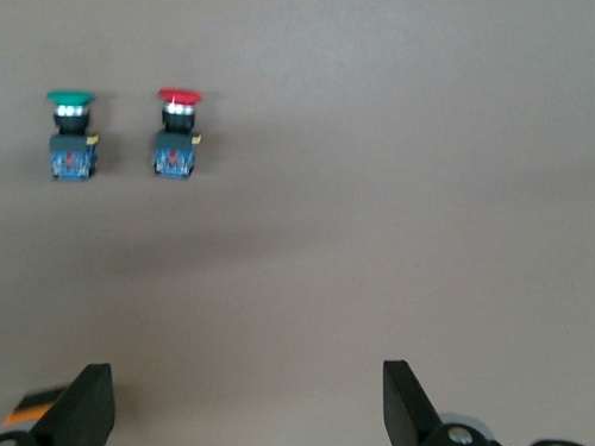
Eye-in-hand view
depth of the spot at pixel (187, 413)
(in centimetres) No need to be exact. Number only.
52
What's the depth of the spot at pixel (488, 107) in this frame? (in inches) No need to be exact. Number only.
18
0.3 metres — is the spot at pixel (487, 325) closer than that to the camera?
No
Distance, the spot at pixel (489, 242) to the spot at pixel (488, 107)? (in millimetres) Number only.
140
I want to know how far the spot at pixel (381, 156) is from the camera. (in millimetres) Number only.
457
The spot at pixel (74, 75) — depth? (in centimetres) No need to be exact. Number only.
41
